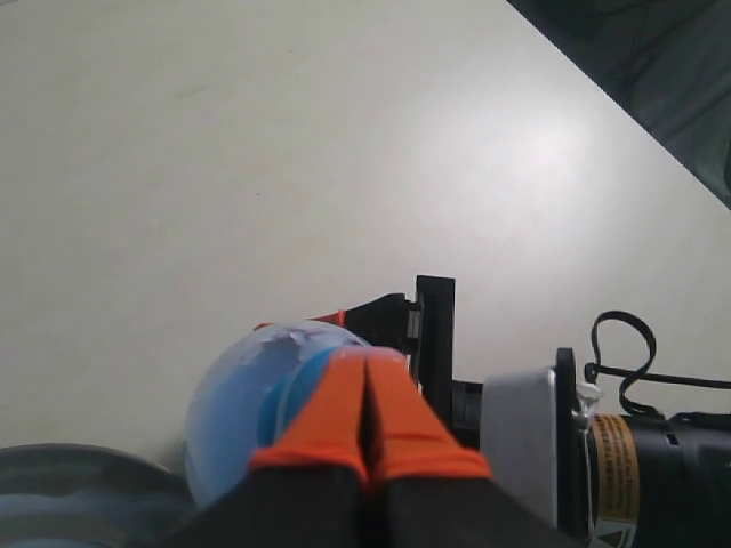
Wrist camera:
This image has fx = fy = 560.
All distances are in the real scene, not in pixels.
The direct distance between point (x=197, y=50) and point (x=107, y=505) works out to 34 centimetres.
The direct distance between point (x=50, y=458) and point (x=361, y=322) works out to 20 centimetres.
The direct distance between point (x=54, y=291) and point (x=403, y=428) works out to 32 centimetres.
The image puts point (x=197, y=50) at a depth of 47 centimetres.
Point (x=107, y=505) has a depth from the camera of 31 centimetres.
From the camera, point (x=105, y=170) is more distant than point (x=361, y=322) by 16 centimetres.
